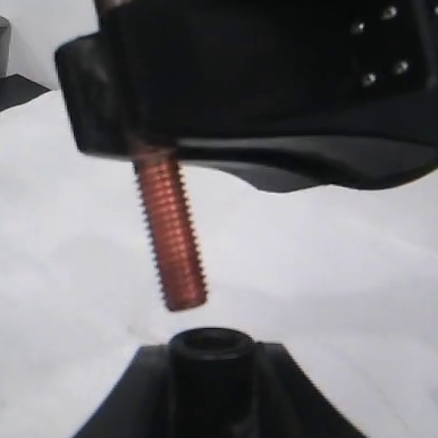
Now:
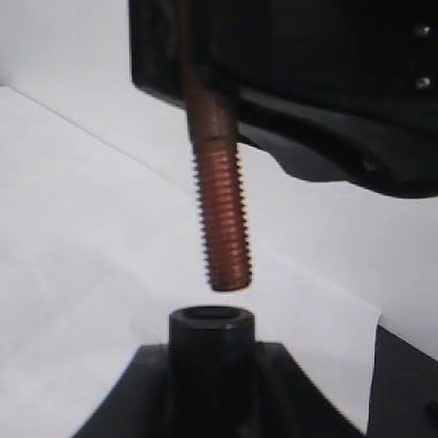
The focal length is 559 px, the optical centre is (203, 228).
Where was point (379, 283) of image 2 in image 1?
out of view
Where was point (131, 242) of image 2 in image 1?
[206, 224]
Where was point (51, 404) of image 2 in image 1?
hidden
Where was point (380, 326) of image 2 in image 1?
out of view
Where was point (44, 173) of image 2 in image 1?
[112, 168]
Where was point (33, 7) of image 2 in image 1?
[79, 7]
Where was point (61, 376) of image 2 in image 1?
hidden
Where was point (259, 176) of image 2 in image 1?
hidden
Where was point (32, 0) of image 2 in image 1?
[77, 1]
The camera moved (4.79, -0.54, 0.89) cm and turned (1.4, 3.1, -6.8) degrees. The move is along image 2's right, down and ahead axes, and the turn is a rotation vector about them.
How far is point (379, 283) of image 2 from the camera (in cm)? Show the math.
Match in image 1: out of view, so can't triangulate
Depth ≈ 65.8 cm
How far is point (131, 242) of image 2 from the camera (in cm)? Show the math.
Match in image 1: (206, 224)
Lens distortion: small
With the camera's turn undone = (206, 224) rotated by (-1.4, -3.1, 6.8) degrees = (175, 236)
Parallax in x = 175 - 131 = 44 px
Pixels from centre = 175 - 203 = -28 px
Depth = (focal length × move right - pixels from centre × move ahead) / parallax = (559 × 4.79 - (-28) × 0.89) / 44 = (2677.61 - (-24.92)) / 44 = 2702.53 / 44 = 61.4 cm
